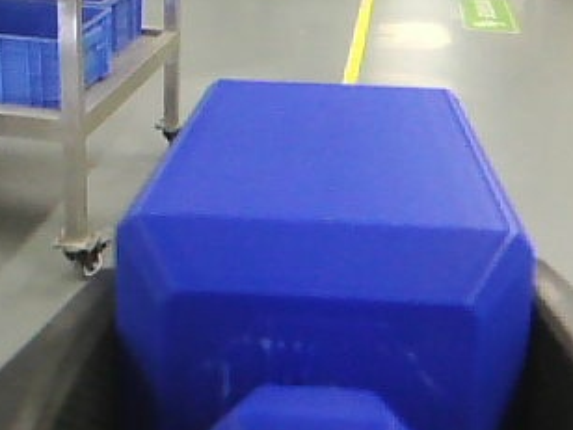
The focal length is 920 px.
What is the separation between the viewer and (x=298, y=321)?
0.295 ft

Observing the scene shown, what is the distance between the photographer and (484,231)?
3.74 inches

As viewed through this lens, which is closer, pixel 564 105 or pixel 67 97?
pixel 67 97

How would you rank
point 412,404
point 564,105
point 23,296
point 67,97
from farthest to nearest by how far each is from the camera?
1. point 564,105
2. point 23,296
3. point 67,97
4. point 412,404

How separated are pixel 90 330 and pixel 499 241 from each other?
0.043m

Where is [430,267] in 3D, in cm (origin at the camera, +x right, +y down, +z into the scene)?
(1.4, 0.5, 9.1)

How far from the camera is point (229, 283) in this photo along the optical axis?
9.1 centimetres

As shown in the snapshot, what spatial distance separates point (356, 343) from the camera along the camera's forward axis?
9.0cm

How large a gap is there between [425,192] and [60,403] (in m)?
0.044

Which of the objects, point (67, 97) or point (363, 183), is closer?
point (363, 183)

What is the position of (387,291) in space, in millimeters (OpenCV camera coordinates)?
(10, 7, 89)

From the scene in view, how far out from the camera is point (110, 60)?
2.168 m

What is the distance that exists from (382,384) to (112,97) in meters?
2.053

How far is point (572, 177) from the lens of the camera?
9.111ft

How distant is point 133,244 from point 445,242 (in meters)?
0.032

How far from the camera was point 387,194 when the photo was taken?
0.335 feet

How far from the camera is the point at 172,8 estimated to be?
2.507m

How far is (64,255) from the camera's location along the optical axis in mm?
2217

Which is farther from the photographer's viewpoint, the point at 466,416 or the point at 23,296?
the point at 23,296

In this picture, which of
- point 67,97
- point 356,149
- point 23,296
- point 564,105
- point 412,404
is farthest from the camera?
point 564,105

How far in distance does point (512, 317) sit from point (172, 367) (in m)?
0.035

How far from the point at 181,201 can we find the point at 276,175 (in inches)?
0.50

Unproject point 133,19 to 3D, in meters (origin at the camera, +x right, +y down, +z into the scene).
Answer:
(-0.400, -0.508, 2.370)
